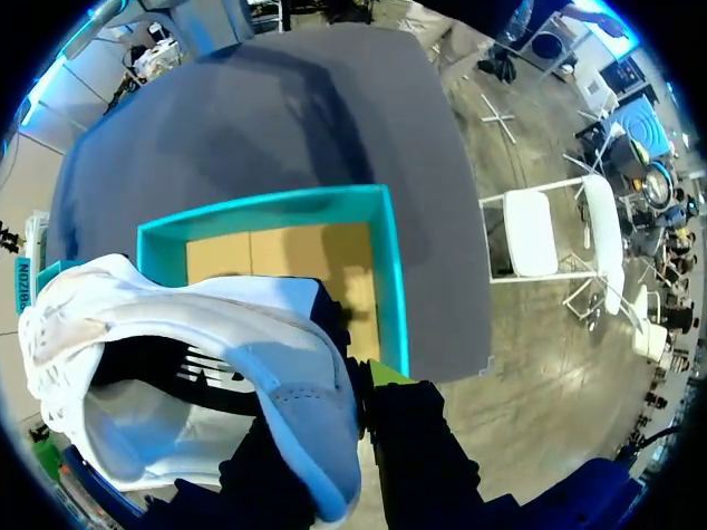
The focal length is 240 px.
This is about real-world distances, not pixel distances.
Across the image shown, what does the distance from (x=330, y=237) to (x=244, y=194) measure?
0.612 ft

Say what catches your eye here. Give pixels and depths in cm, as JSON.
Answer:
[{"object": "white shoe", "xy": [184, 331], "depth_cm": 7.2}]

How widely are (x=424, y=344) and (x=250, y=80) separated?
722mm

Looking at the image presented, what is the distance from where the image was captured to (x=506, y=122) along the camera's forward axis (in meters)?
1.34

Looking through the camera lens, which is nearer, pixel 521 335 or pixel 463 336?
pixel 463 336

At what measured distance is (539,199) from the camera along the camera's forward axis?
83.7 cm

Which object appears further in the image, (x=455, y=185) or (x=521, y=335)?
(x=521, y=335)

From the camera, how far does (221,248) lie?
15.19 inches

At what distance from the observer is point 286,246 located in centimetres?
39.6

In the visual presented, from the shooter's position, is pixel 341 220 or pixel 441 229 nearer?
pixel 341 220

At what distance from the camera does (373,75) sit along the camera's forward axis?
1.421 ft

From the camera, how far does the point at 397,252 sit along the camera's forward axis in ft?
0.88

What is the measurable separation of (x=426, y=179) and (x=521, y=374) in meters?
1.65

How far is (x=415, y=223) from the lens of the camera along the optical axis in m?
0.42

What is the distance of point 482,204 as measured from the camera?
1.22 m

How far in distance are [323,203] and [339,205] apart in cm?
2.5

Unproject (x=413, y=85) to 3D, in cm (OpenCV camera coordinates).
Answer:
(14.7, -43.9, 43.9)

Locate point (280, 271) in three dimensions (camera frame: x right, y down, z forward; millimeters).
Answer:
(-125, 11, 392)
